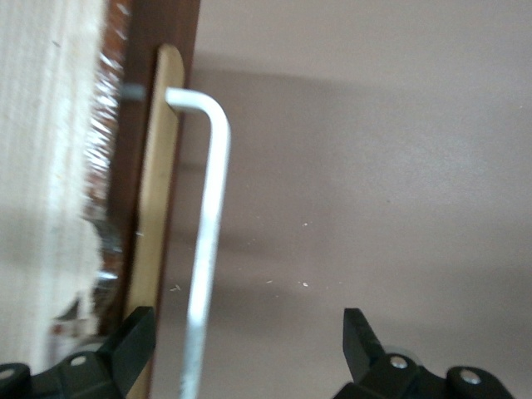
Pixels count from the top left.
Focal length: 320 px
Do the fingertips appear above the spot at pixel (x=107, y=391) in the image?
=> yes
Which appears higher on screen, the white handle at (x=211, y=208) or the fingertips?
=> the white handle at (x=211, y=208)
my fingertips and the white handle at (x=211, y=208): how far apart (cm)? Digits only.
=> 6.3
